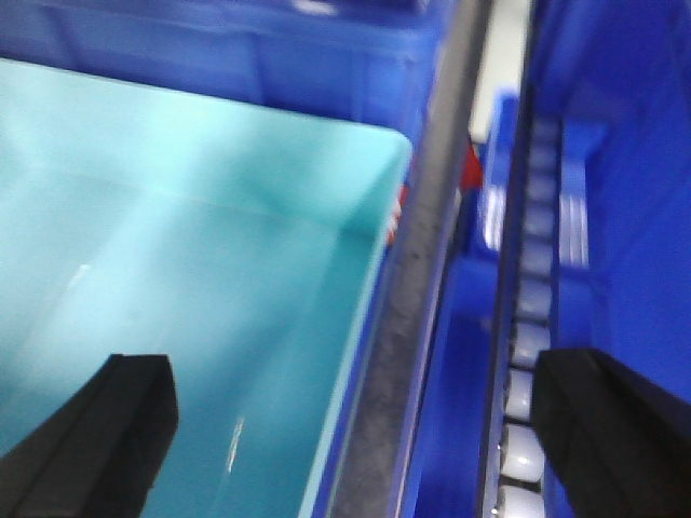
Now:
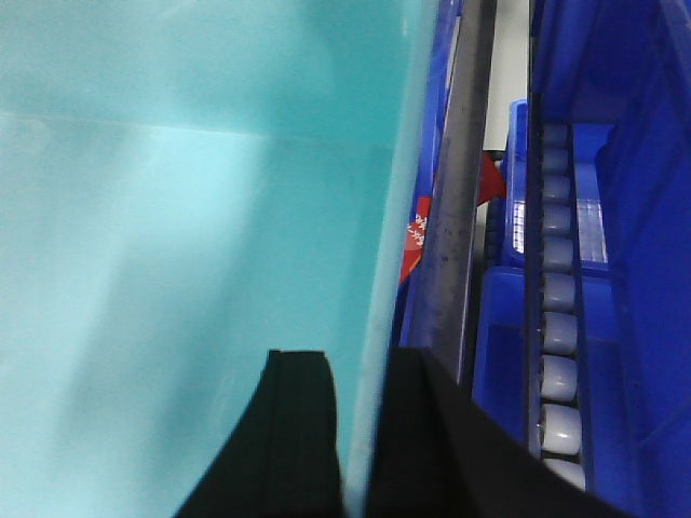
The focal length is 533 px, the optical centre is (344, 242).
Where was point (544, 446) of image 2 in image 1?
[504, 470]
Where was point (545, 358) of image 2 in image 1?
[512, 373]
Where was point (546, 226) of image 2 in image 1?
[527, 228]
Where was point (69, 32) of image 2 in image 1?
out of view
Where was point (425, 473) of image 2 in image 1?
on the gripper
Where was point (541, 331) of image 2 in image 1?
[511, 343]
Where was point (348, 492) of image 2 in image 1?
out of view
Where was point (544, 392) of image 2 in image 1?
[508, 410]
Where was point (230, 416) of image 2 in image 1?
hidden
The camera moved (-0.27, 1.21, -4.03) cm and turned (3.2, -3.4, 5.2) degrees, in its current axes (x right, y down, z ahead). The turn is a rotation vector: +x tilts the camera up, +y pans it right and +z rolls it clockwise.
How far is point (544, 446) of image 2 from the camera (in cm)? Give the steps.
Match in image 1: (504, 470)
Lens distortion: small
Corrected for the turn = (504, 470) rotated by (-3.2, 3.4, -5.2) degrees = (566, 494)
Shift in y = 494 - 446 = 48 px
Pixels from centre = 494 - 242 = 252 px
Depth = (focal length * move down - pixels from centre * move ahead) / shift = (533 * 1.21 - 252 * (-4.03)) / 48 = (644.93 - (-1015.56)) / 48 = 1660.49 / 48 = 34.6 cm
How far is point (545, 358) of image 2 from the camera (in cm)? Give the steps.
Match in image 1: (512, 373)
Lens distortion: small
Corrected for the turn = (512, 373) rotated by (-3.2, 3.4, -5.2) degrees = (563, 390)
Shift in y = 390 - 358 = 32 px
Pixels from centre = 390 - 242 = 148 px
Depth = (focal length * move down - pixels from centre * move ahead) / shift = (533 * 1.21 - 148 * (-4.03)) / 32 = (644.93 - (-596.44)) / 32 = 1241.37 / 32 = 38.8 cm
